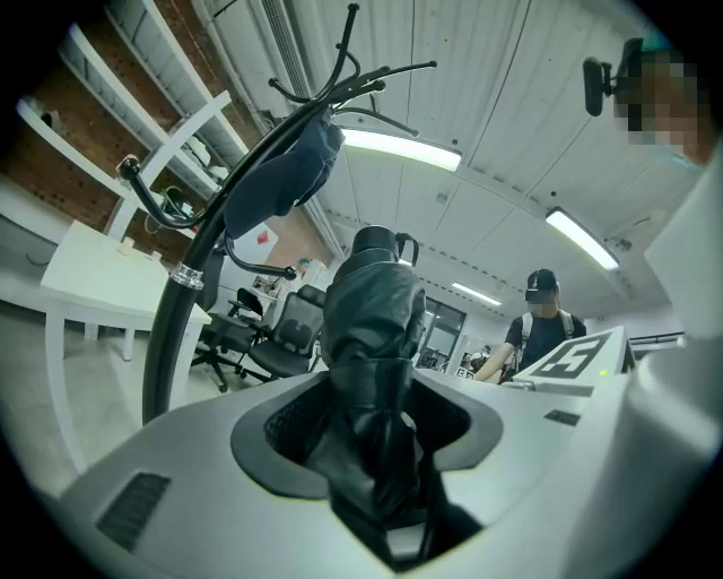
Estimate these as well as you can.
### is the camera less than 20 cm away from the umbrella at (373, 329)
Yep

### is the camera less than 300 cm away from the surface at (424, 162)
Yep

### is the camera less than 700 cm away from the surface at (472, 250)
Yep

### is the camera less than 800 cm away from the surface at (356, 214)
Yep

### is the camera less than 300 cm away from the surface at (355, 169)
Yep

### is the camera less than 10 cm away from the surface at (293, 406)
Yep

